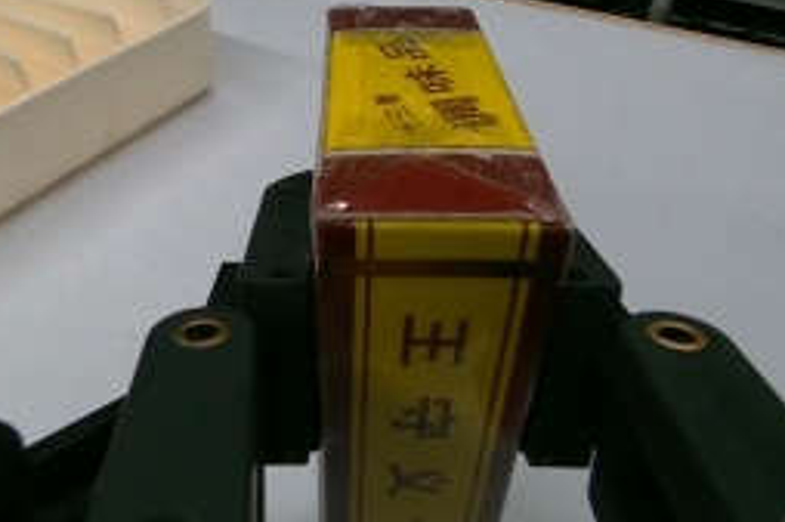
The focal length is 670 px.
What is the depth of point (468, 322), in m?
0.073
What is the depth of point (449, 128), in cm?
7.9
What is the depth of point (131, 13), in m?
0.332
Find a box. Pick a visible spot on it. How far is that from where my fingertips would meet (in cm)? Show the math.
Where the fingertips would meet: at (395, 242), depth ≈ 11.2 cm
Box: at (437, 298), depth ≈ 7.2 cm
Ahead = object depth - fingertip depth = 7.2 - 11.2 = -4.0 cm
Right of the fingertips ≈ 0.1 cm
Down from the fingertips ≈ 0.4 cm
Straight-line distance = √(ahead² + right² + down²) = √((-4.0)² + 0.1² + 0.4²) = 4.0 cm
